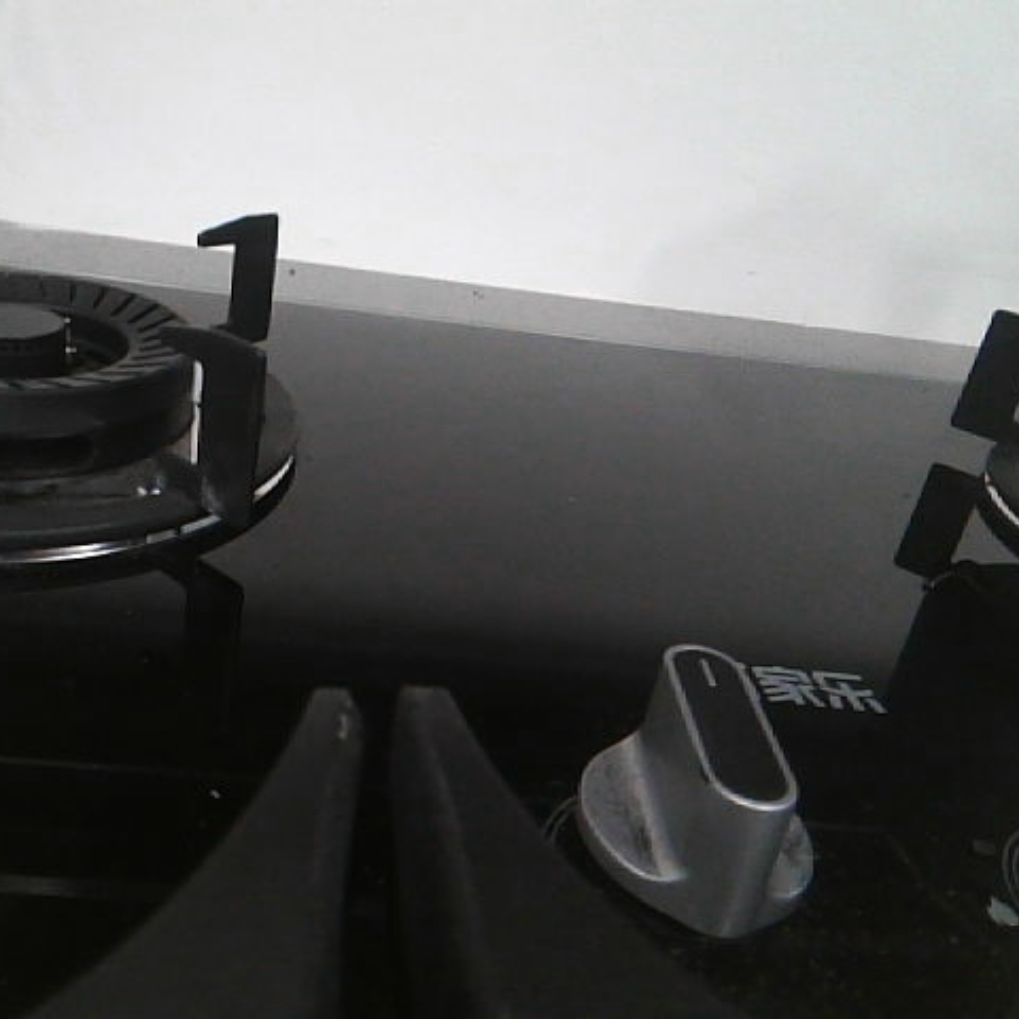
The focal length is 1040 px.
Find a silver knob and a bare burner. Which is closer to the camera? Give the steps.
Silver knob: at (701, 786), depth: about 17.3 cm
Bare burner: at (1, 372), depth: about 30.4 cm
Comparison: 17.3 < 30.4
Closer to the camera: silver knob
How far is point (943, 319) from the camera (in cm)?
61.1
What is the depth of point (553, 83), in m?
0.545
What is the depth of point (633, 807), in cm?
19.3
